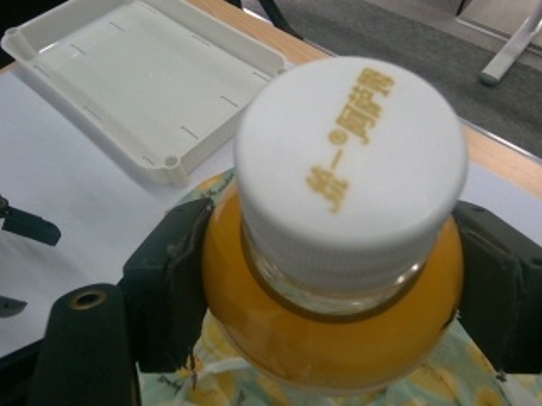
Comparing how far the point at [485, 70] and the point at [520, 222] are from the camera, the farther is the point at [485, 70].
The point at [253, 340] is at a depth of 78 millimeters.
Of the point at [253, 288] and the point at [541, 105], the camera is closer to the point at [253, 288].
